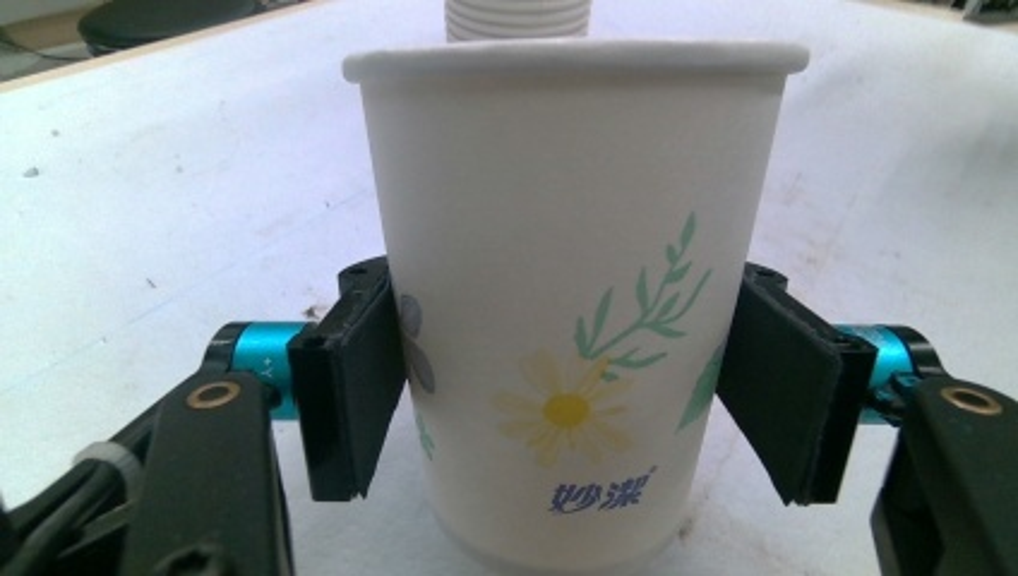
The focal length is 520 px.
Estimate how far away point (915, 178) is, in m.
0.232
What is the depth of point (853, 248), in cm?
19.4
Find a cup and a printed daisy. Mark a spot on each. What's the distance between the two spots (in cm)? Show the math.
Cup: pixel (570, 152), depth ≈ 5.6 cm
Printed daisy: pixel (563, 416), depth ≈ 6.9 cm
Difference across the image ≈ 3.2 cm
Depth difference = 6.9 - 5.6 = 1.3 cm
Distance = sqrt(difference across the image^2 + depth difference^2) = sqrt(3.2^2 + 1.3^2) = 3.5 cm
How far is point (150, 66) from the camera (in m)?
0.292
